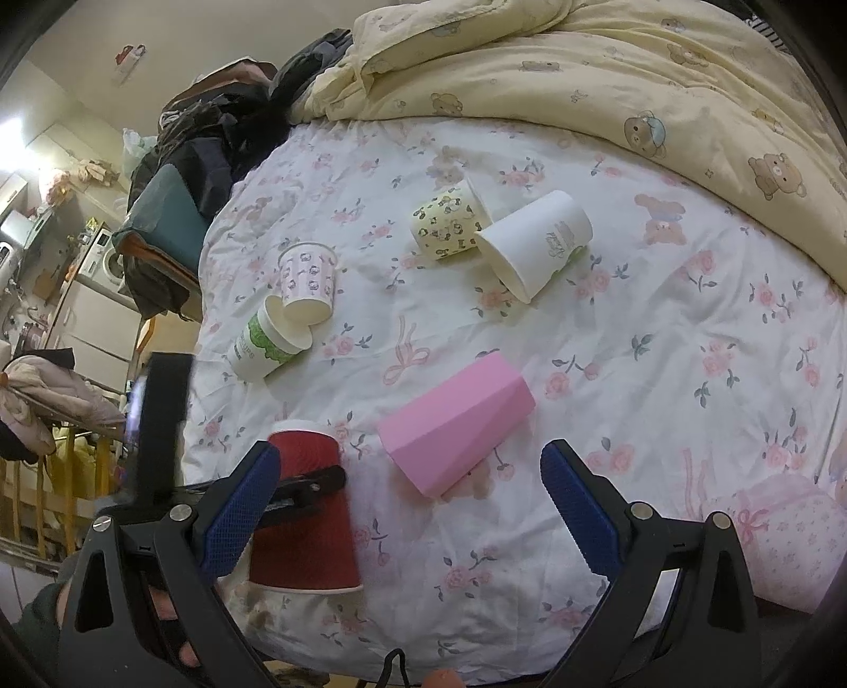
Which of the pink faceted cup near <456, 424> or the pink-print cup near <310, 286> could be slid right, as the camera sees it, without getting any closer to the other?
the pink faceted cup
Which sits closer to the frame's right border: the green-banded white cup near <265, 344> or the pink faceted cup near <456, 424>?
the pink faceted cup
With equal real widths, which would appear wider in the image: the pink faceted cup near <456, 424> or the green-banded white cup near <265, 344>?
the pink faceted cup
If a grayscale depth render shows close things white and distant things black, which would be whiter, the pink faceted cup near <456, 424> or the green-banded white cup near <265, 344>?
the pink faceted cup
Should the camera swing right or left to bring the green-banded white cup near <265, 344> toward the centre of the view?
left
